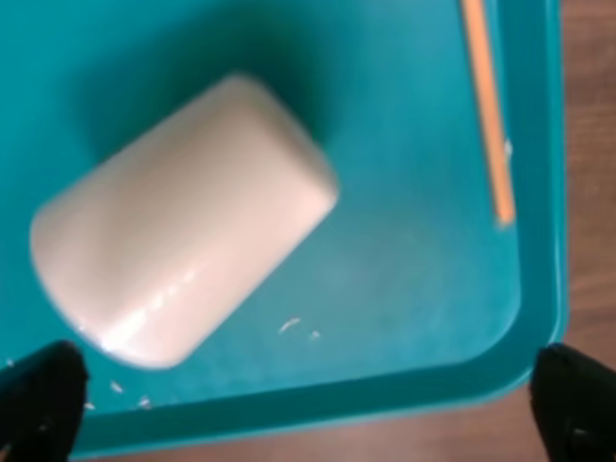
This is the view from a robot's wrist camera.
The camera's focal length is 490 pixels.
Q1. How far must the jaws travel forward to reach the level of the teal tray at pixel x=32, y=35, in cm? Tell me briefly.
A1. The axial distance from the jaws to the teal tray at pixel x=32, y=35 is 12.3 cm.

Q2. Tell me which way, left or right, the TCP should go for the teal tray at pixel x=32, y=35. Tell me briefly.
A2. To reach the teal tray at pixel x=32, y=35, the hand has to go left.

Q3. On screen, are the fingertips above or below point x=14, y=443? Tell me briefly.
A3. In the image, the fingertips are above point x=14, y=443.

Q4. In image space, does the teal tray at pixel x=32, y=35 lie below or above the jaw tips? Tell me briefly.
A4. In the shot, the teal tray at pixel x=32, y=35 is above the jaw tips.

